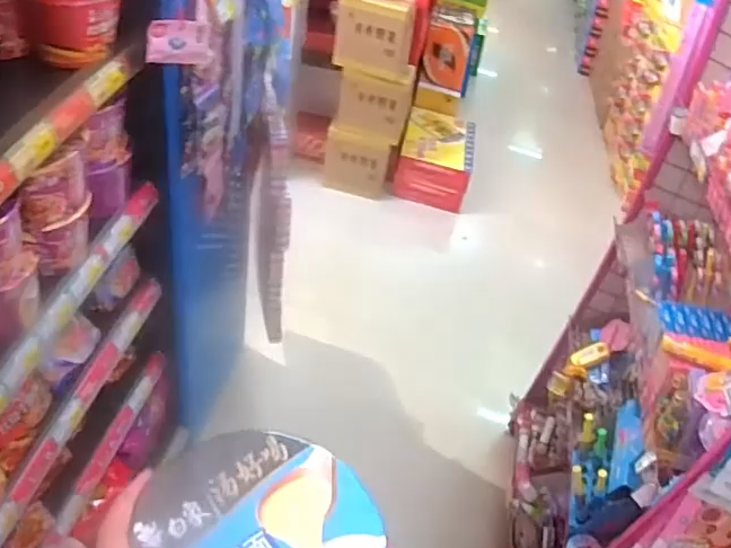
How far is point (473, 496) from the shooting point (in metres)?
1.611

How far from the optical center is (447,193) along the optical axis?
2587 millimetres

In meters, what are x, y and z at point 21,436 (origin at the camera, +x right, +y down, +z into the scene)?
(-0.518, 0.244, 0.937)

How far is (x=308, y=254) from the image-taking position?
2.230 meters

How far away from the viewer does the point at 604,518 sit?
1.137 metres

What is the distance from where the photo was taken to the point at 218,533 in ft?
1.080

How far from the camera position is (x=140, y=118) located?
39.60 inches

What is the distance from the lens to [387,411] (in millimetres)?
1862

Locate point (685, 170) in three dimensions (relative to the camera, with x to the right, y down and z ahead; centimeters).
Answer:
(67.0, -22.6, 131.5)

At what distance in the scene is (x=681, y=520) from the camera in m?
0.880

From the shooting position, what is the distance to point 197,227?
4.076ft
